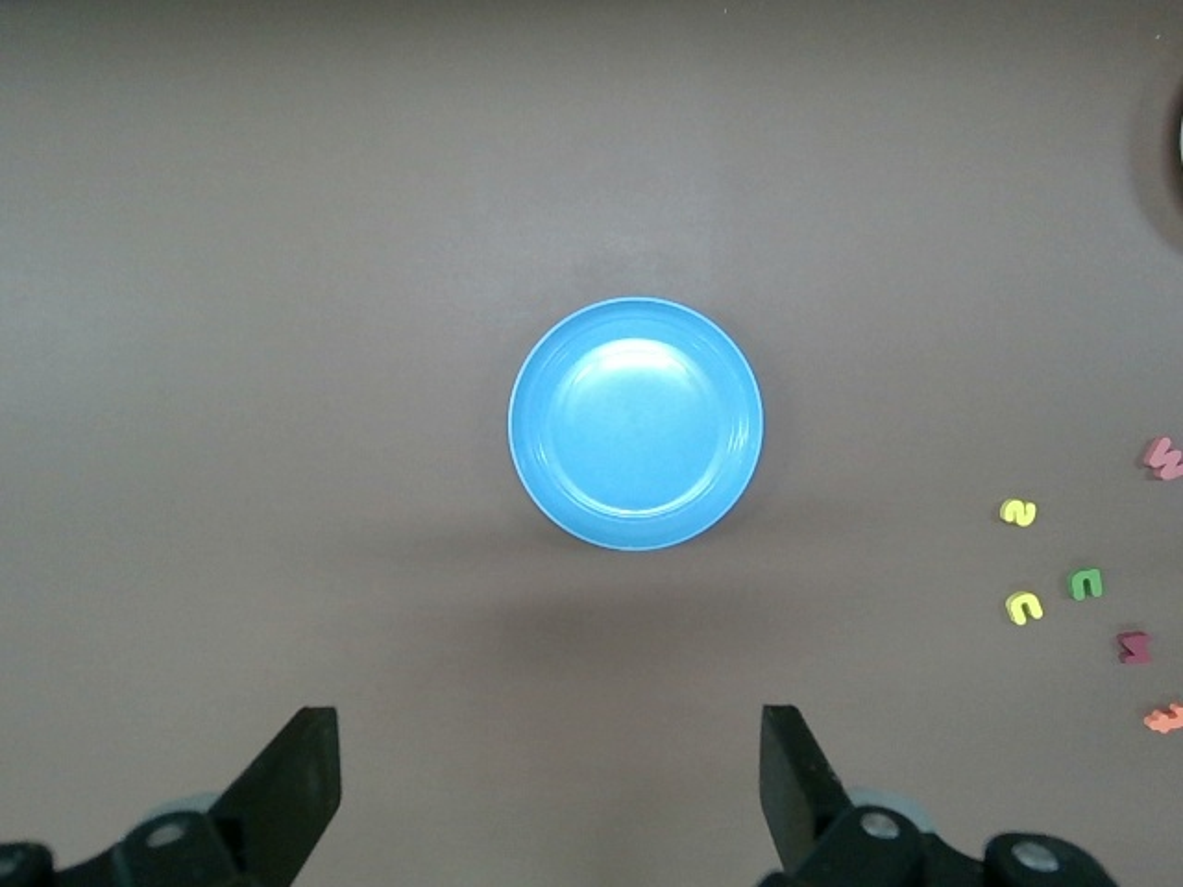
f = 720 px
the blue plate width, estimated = 20 cm.
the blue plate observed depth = 57 cm.
